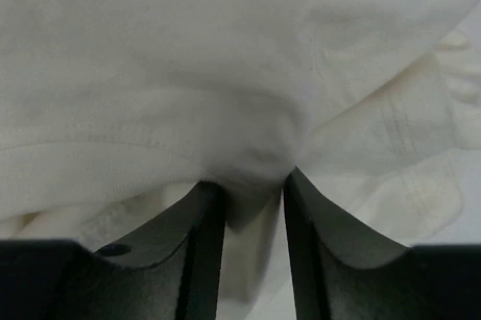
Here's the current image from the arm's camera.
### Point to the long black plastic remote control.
I can't see the long black plastic remote control here.

